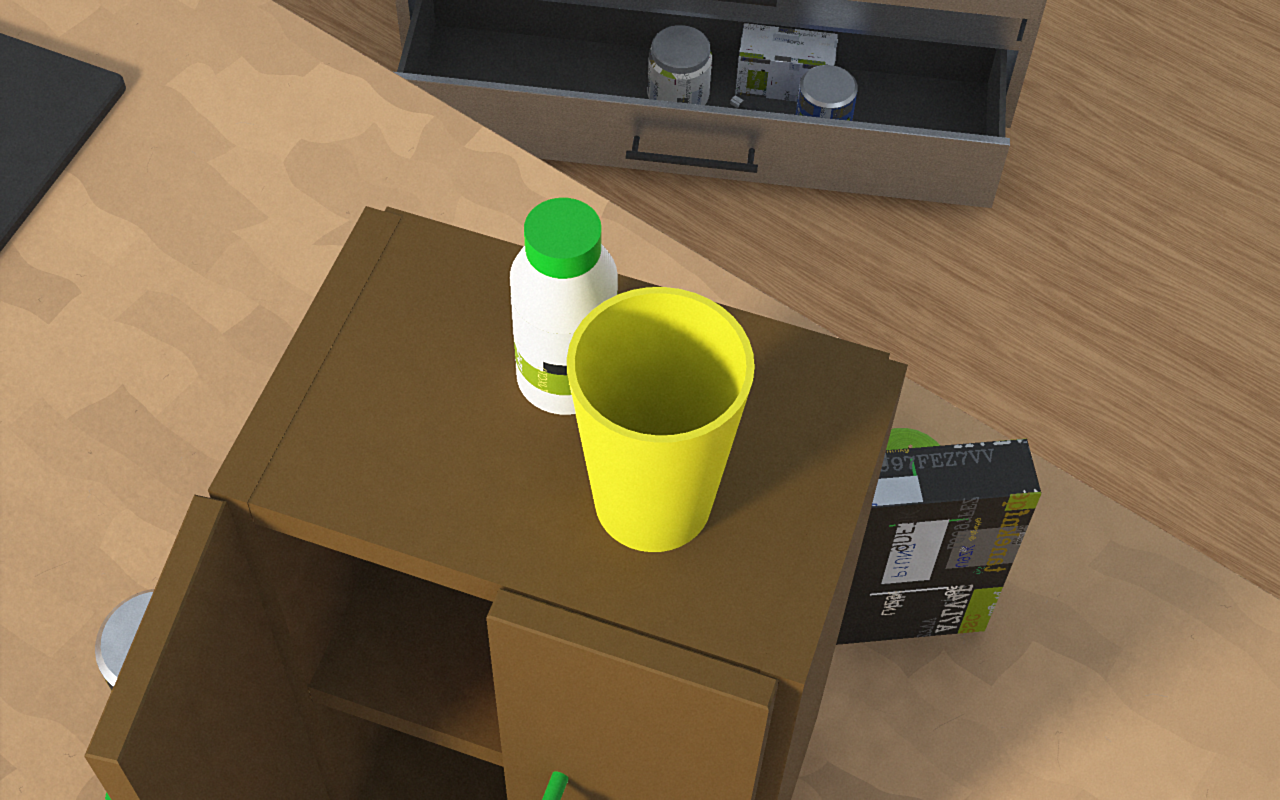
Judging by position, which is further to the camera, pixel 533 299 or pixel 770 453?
pixel 770 453

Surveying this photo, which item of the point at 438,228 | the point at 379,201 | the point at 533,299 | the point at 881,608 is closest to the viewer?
the point at 533,299

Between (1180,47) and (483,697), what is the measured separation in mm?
1950

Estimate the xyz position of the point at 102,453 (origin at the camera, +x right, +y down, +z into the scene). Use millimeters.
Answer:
(-358, 36, 1206)

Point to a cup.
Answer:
(658,390)

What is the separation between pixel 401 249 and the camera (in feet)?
2.68

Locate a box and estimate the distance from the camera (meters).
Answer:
(940, 540), 1.034 meters

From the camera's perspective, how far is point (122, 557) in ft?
3.82

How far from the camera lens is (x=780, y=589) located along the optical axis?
728 millimetres

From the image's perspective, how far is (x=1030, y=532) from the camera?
118.7 cm

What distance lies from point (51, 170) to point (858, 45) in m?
1.36

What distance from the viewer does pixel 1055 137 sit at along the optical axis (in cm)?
244.3

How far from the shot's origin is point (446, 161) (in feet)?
4.43

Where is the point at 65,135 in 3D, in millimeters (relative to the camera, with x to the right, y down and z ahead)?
(-425, -196, 1340)

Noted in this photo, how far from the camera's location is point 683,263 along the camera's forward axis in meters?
1.30

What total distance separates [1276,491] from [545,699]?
5.226 feet

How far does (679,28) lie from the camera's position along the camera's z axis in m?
2.38

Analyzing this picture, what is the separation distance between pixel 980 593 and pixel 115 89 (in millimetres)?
748
